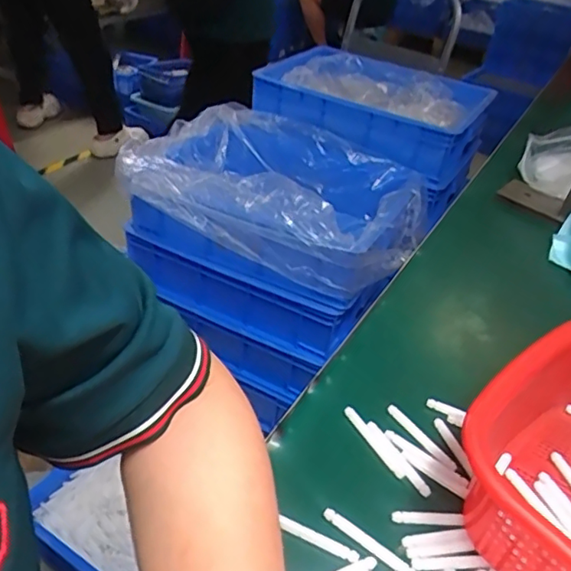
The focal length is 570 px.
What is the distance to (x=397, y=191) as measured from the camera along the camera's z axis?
3.052 ft

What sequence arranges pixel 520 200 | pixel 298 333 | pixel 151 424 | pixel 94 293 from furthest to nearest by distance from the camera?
pixel 298 333
pixel 520 200
pixel 151 424
pixel 94 293

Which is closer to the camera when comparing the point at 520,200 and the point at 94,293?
the point at 94,293

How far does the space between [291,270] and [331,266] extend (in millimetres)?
61

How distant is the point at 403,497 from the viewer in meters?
0.344

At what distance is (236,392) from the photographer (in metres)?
0.339

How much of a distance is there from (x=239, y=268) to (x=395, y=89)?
20.79 inches

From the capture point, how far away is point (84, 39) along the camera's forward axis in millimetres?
1908

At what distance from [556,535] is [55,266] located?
0.247 metres

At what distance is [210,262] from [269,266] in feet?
0.340

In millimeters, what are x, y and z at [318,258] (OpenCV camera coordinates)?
(46, -38, 784)

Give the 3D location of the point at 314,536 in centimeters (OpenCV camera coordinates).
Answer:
(1.6, 14.1, 31.6)

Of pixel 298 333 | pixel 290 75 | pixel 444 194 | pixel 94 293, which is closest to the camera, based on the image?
pixel 94 293

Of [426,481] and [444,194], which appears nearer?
[426,481]

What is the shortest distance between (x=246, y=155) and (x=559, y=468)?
85.2 centimetres

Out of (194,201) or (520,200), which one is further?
(194,201)

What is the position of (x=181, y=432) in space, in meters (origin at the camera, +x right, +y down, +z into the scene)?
(-0.056, 0.078, 0.301)

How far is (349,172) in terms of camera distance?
3.268 ft

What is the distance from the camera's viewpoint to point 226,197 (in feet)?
2.723

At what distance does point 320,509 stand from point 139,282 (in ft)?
0.543

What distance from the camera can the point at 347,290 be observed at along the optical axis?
2.623 feet

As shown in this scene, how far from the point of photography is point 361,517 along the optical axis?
32.7 centimetres

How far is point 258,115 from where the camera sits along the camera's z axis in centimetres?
106.7
